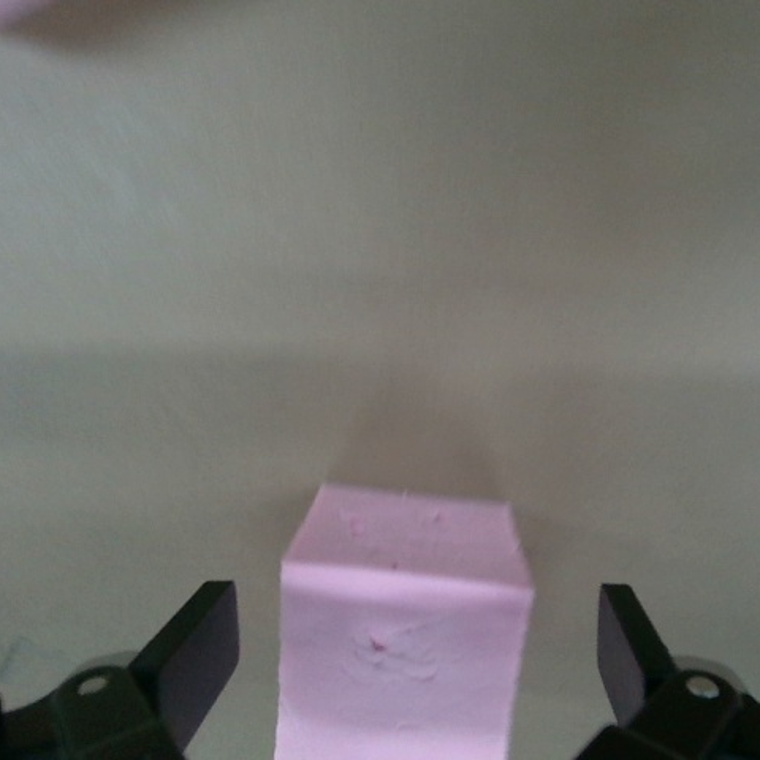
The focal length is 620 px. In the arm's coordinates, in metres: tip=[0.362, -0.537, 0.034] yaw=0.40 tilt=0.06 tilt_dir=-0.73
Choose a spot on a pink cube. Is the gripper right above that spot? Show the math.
Pink cube: at (406, 635)
Going straight down, the gripper lands at: (417, 618)
Gap right in the picture ≈ -0.003 m
Gap up in the picture ≈ 0.007 m (measured parallel to the ground, though from here the point appears below the landing spot)
Picture right, in the arm's axes = (cos(yaw), sin(yaw)) = (cos(0.40), sin(0.40)) = (0.921, 0.389)
Picture up, in the arm's axes = (-sin(yaw), cos(yaw)) = (-0.389, 0.921)
Move = gap right × picture right + gap up × picture up = -0.003 × (0.921, 0.389) + 0.007 × (-0.389, 0.921) = (-0.005, 0.005) m
Target = tip + move = (0.362, -0.537) + (-0.005, 0.005) = (0.357, -0.532) m
Length of the move = √((-0.005)² + 0.005²) = 0.007 m
Lined up (within 0.02 m)? 0.007 < 0.02, so yes
